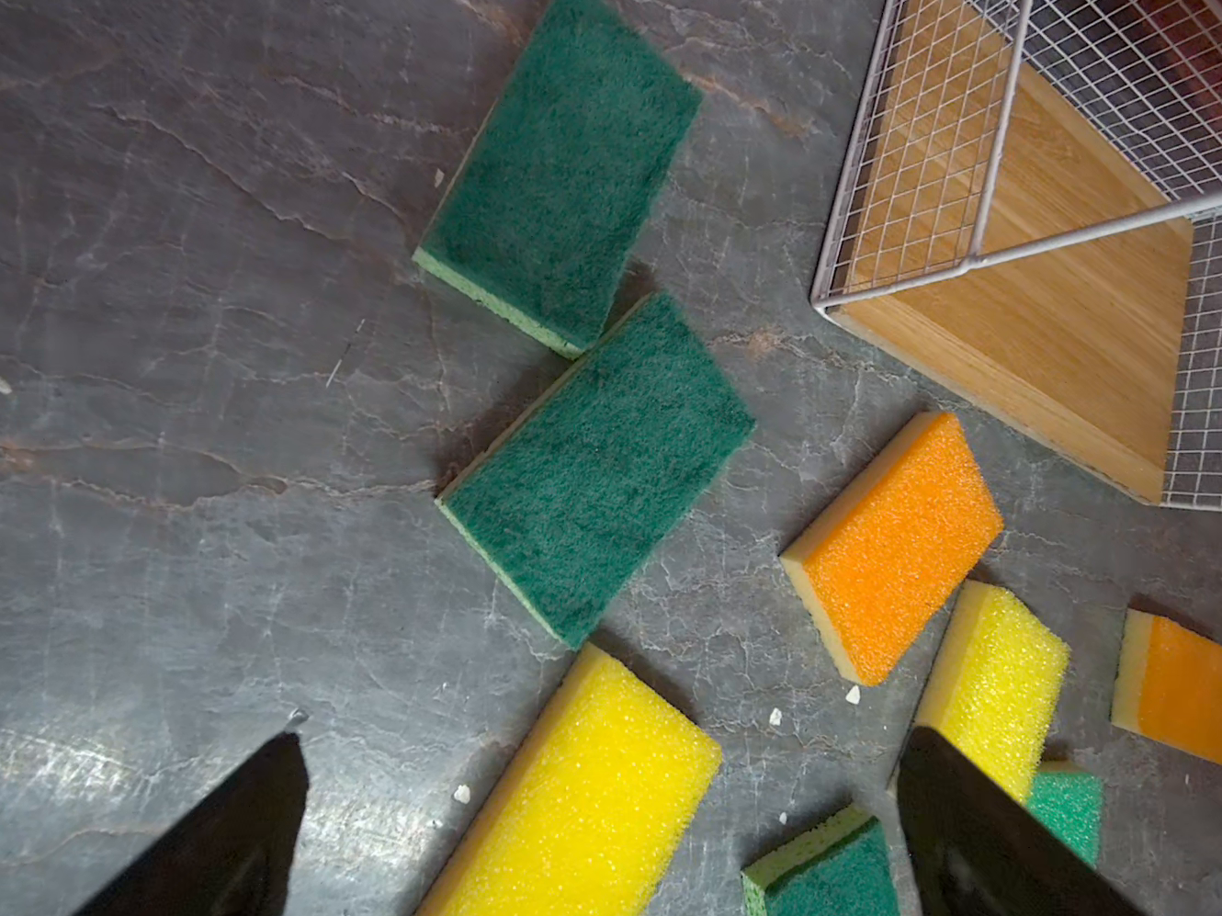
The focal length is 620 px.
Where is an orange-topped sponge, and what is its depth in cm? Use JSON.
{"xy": [899, 537], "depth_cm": 29.4}
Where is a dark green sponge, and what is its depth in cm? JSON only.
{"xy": [820, 893], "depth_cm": 26.9}
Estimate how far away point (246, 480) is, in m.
0.202
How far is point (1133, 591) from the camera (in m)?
0.410
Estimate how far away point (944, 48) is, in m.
0.328
